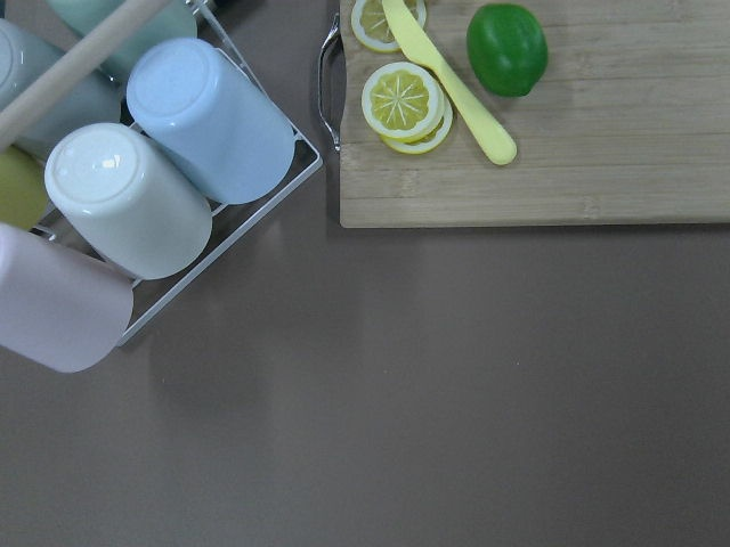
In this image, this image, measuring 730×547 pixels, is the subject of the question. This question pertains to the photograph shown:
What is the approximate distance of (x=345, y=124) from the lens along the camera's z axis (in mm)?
418

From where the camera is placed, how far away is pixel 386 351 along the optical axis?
41.3 cm

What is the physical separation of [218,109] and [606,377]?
0.325 metres

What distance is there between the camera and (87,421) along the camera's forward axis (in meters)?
0.430

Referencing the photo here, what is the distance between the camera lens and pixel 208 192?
336 millimetres

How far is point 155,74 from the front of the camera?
27.8cm

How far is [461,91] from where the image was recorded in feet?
1.320

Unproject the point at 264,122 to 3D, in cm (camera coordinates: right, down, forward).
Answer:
(-6.0, -9.1, 31.3)

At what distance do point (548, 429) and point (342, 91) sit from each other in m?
0.310

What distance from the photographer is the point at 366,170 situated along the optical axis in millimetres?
413

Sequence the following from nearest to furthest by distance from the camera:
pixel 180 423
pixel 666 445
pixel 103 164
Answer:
pixel 103 164 → pixel 666 445 → pixel 180 423

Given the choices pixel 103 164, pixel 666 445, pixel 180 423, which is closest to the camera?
pixel 103 164

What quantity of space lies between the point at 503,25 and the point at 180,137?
0.236 metres

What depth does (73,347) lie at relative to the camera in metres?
0.315

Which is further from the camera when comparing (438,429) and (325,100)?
(325,100)

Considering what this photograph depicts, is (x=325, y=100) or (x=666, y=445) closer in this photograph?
(x=666, y=445)

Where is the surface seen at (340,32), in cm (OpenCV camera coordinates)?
(-2.1, -20.1, 43.5)

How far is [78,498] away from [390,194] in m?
0.348

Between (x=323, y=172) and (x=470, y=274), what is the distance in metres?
0.144

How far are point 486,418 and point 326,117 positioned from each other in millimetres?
270

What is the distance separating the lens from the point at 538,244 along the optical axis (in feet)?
1.341

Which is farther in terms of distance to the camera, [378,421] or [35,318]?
[378,421]

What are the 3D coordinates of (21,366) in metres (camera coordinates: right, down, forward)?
(-0.287, 0.075, 0.441)
